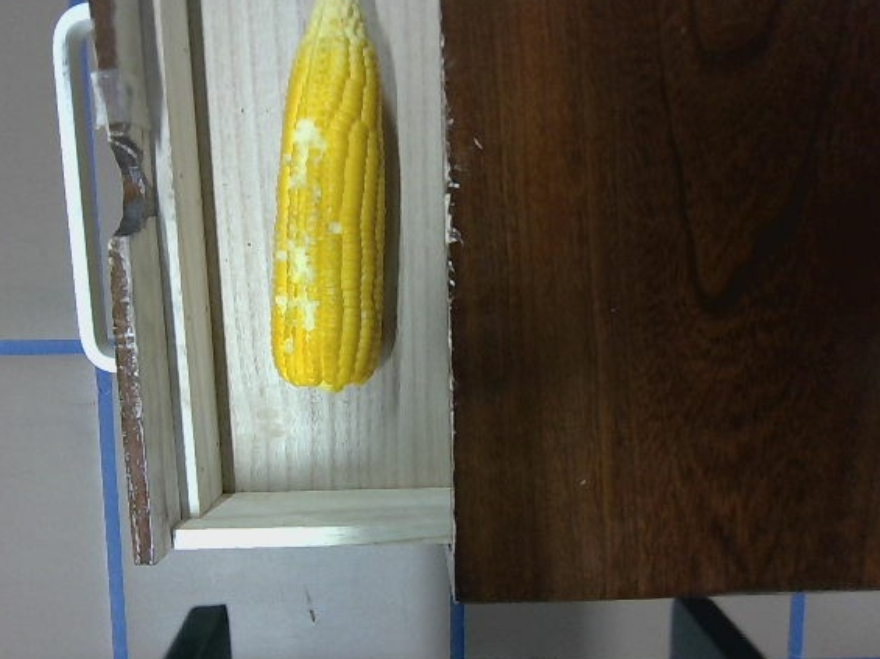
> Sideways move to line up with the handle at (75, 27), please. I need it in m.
0.154m to the left
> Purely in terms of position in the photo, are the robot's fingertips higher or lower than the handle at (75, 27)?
lower
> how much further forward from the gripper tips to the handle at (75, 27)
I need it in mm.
~183mm
